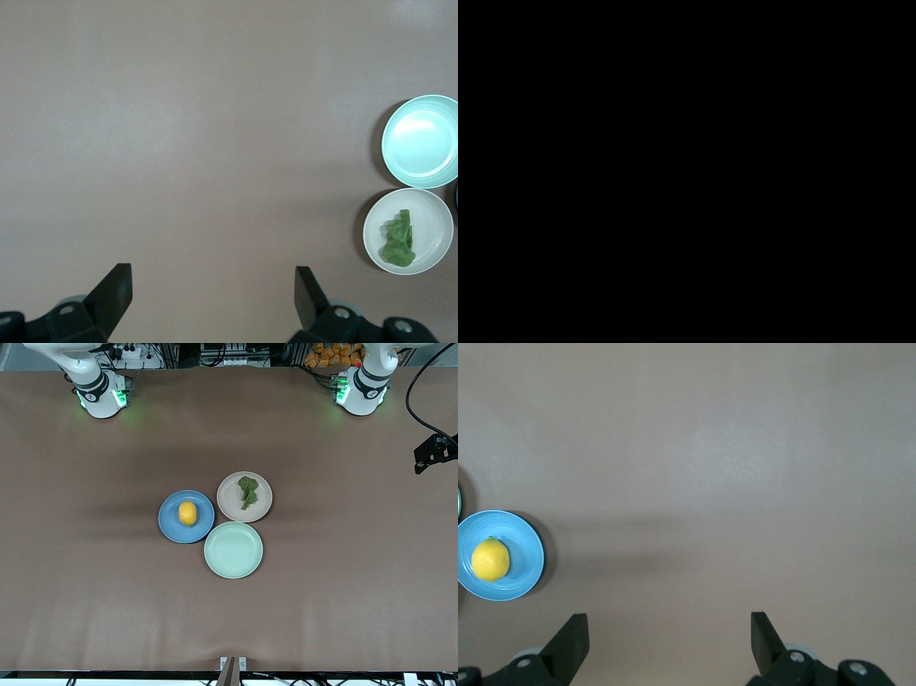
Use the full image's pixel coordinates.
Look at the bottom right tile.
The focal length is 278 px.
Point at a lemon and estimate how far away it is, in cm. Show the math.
Position in the image: (490, 559)
Endpoints: (477, 547), (504, 574)
Span in the image = sqrt((504 - 477)^2 + (574 - 547)^2) = 38 px
Real span: about 7.6 cm
Distance from the camera = focal length * real span / span in the image = 278 * 7.6 / 38 = 55.6 cm
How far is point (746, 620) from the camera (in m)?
0.626
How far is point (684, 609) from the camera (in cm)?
62.2
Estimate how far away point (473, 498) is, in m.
0.590
